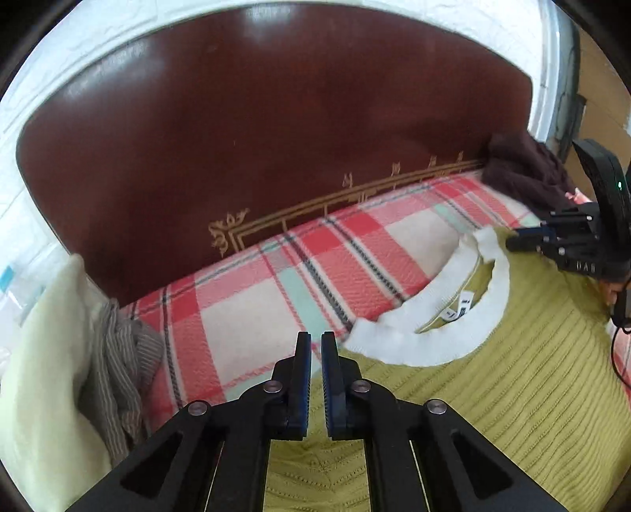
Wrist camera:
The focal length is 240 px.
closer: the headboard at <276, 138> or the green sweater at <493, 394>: green sweater
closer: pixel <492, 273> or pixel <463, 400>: pixel <463, 400>
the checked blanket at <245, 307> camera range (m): 0.201
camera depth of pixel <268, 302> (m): 0.203
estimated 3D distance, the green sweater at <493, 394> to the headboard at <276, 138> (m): 0.272
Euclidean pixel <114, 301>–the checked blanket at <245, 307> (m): 0.126
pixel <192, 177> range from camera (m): 0.183
